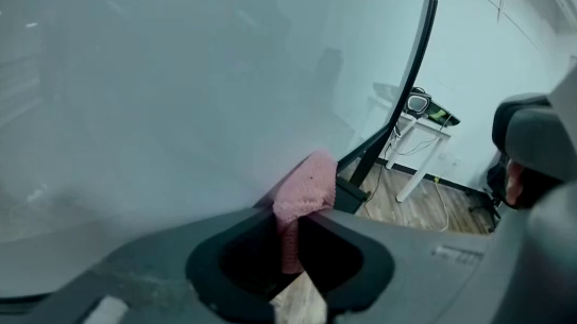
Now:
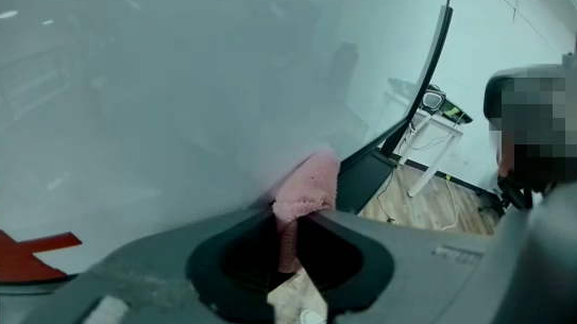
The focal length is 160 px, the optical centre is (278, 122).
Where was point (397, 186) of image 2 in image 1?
[385, 192]
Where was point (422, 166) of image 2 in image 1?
[410, 169]
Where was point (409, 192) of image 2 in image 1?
[398, 198]
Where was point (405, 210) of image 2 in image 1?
[394, 217]
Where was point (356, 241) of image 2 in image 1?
on the gripper
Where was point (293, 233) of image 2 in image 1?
on the gripper
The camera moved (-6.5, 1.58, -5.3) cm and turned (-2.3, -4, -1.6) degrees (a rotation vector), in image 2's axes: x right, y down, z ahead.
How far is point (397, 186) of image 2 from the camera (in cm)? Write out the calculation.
Match in image 1: (385, 192)
Lens distortion: too large to triangulate
Depth by eye ≈ 122.3 cm
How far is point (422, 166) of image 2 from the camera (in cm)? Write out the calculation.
Match in image 1: (410, 169)
Lens distortion: too large to triangulate
Depth by eye ≈ 142.2 cm
